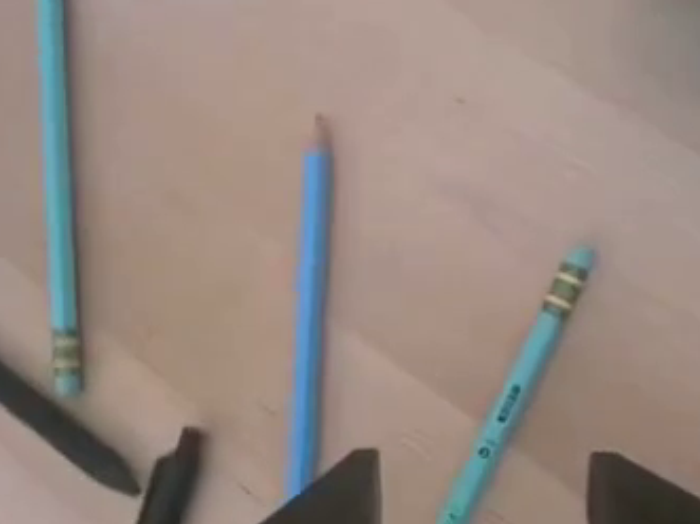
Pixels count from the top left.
Would a rule saying the gripper must be to the right of the blue pencil located at (307, 305), in the camera's view, be satisfied?
1: yes
2: no
1
A scanner reads this picture one horizontal line at a time, beginning with the top line. Which of the blue pencil located at (307, 305) or the teal pencil located at (504, 419) does it reach first?
1: the teal pencil
2: the blue pencil
2
If this photo were printed on thin paper and viewed through the back against a light, would the blue pencil located at (307, 305) appear to the left or right of the teal pencil located at (504, 419)?
1: left
2: right
2
